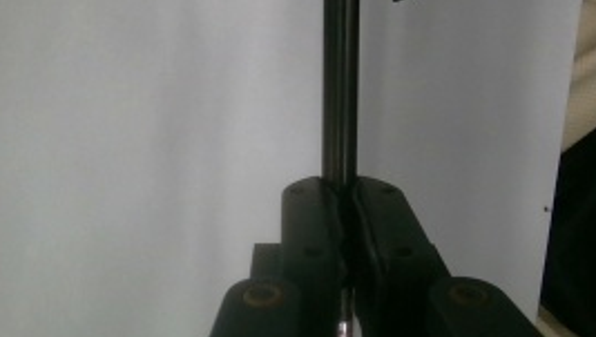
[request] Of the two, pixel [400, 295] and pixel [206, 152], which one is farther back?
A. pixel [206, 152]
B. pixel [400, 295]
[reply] A. pixel [206, 152]
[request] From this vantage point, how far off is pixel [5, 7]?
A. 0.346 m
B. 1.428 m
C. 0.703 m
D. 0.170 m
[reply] D. 0.170 m
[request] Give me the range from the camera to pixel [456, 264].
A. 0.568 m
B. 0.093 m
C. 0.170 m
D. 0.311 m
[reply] C. 0.170 m
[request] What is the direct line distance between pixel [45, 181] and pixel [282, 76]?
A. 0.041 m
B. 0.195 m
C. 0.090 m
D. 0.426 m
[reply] C. 0.090 m
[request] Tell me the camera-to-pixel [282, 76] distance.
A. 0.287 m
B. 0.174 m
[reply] B. 0.174 m
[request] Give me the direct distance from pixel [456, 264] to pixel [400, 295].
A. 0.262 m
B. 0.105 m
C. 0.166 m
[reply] B. 0.105 m
